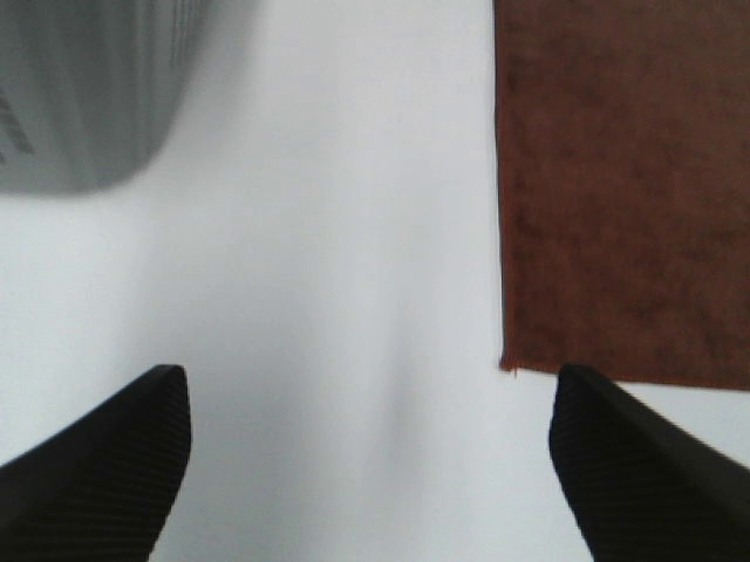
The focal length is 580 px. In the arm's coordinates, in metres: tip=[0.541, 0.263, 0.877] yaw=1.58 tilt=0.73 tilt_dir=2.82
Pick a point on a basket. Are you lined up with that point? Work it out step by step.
Basket: at (88, 94)
Going straight down, the gripper lands at: (272, 429)
Error right in the picture ≈ -0.071 m
Error up in the picture ≈ 0.084 m
Picture right, in the arm's axes = (cos(yaw), sin(yaw)) = (cos(1.58), sin(1.58)) = (-0.009, 1.000)
Picture up, in the arm's axes = (-sin(yaw), cos(yaw)) = (-1.000, -0.009)
Move = error right * picture right + error up * picture up = -0.071 * (-0.009, 1.000) + 0.084 * (-1.000, -0.009) = (-0.083, -0.072) m
Goal = tip + move = (0.541, 0.263) + (-0.083, -0.072) = (0.458, 0.191) m
Distance to move = sqrt((-0.083)^2 + (-0.072)^2) = 0.110 m
Lined up (within 0.02 m)? 0.110 >= 0.02, so no
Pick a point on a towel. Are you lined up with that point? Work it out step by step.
Towel: at (621, 187)
Going straight down, the gripper lands at: (272, 429)
Error right in the picture ≈ 0.208 m
Error up in the picture ≈ 0.149 m
Picture right, in the arm's axes = (cos(yaw), sin(yaw)) = (cos(1.58), sin(1.58)) = (-0.009, 1.000)
Picture up, in the arm's axes = (-sin(yaw), cos(yaw)) = (-1.000, -0.009)
Move = error right * picture right + error up * picture up = 0.208 * (-0.009, 1.000) + 0.149 * (-1.000, -0.009) = (-0.151, 0.207) m
Goal = tip + move = (0.541, 0.263) + (-0.151, 0.207) = (0.390, 0.470) m
Distance to move = sqrt((-0.151)^2 + 0.207^2) = 0.256 m
Lined up (within 0.02 m)? 0.256 >= 0.02, so no
